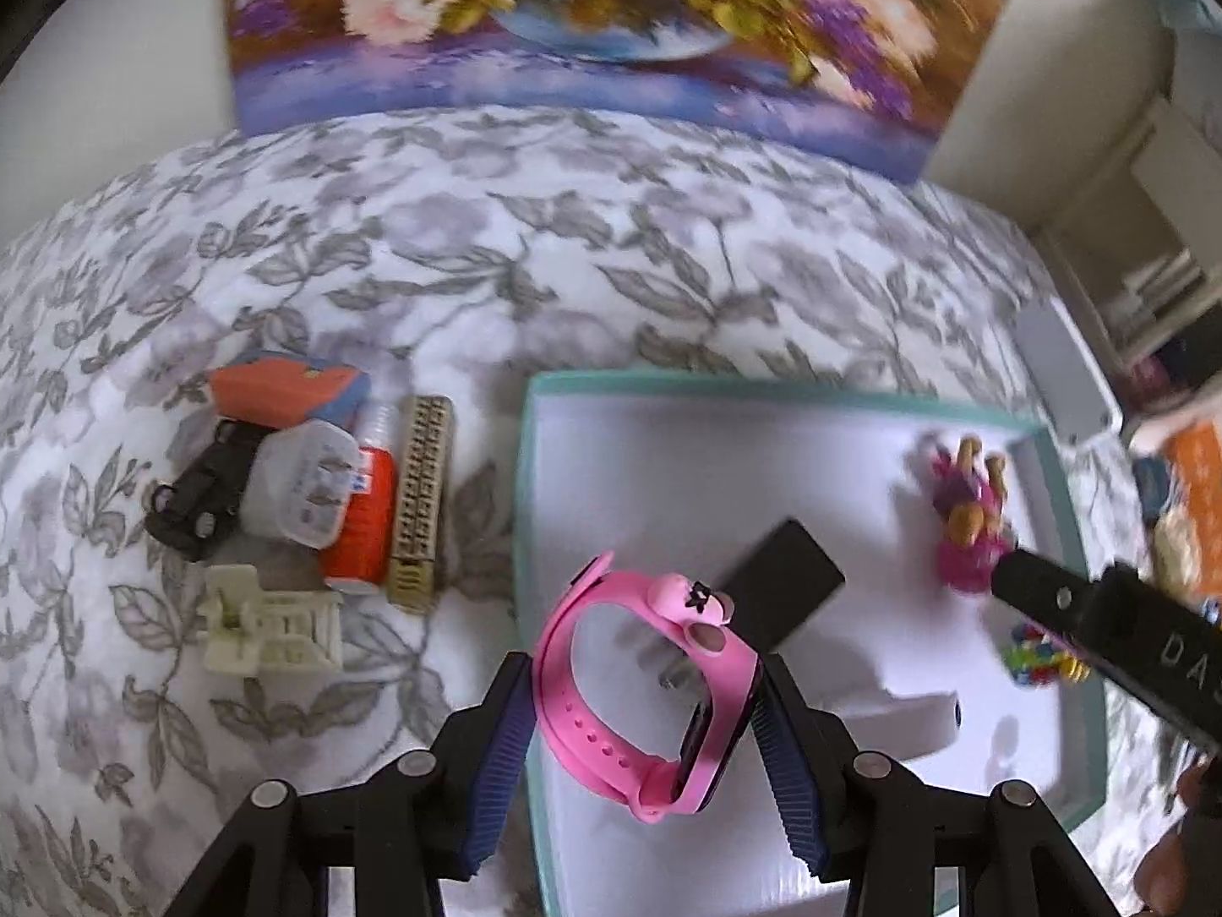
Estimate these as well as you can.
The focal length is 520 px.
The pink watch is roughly 0.050 metres across.
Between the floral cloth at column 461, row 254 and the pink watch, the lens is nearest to the pink watch.
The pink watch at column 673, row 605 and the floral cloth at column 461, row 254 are 0.221 metres apart.
